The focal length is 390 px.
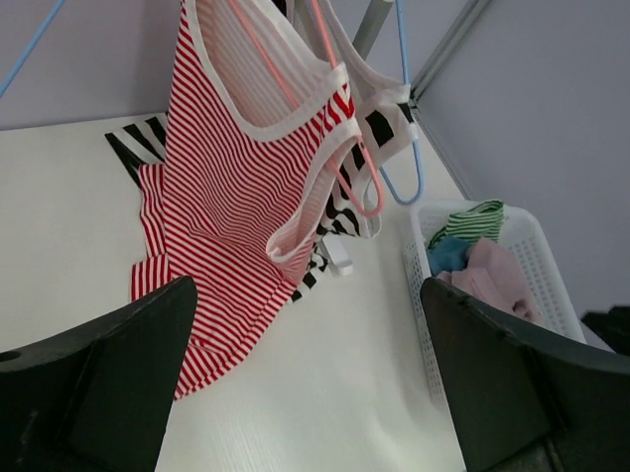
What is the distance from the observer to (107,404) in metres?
0.088

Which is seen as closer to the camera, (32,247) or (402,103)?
(402,103)

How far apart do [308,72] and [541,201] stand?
0.630 m

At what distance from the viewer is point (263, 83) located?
0.349m

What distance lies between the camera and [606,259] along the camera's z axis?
67.0 centimetres

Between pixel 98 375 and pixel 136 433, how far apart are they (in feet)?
0.093

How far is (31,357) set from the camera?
0.077 m

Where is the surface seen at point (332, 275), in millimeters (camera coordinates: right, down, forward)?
(29, 63, 624)

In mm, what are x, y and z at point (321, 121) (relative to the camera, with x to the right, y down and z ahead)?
(5, -85, 288)

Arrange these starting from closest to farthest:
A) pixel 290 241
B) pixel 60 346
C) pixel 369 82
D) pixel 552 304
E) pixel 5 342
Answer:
pixel 60 346 < pixel 369 82 < pixel 290 241 < pixel 5 342 < pixel 552 304

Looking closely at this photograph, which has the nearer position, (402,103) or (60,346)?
(60,346)

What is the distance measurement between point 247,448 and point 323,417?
0.108 meters

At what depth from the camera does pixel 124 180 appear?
0.584 metres

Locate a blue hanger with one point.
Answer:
(420,175)

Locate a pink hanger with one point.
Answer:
(367, 160)

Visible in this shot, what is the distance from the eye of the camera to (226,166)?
42.9cm

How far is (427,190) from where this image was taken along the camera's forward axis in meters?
0.779

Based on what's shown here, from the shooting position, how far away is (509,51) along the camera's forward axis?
0.721m

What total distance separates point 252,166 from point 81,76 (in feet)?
1.114
